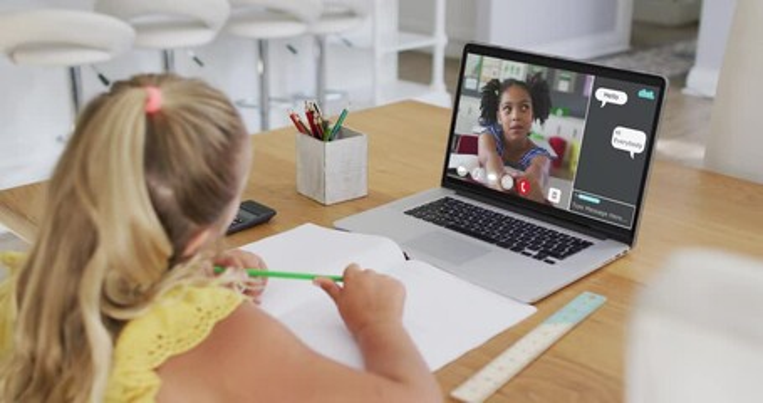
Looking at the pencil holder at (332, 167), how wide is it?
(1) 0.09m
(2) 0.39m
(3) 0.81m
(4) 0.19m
1
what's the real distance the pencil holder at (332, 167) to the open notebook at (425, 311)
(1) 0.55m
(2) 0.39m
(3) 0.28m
2
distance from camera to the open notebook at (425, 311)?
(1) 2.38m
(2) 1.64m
2
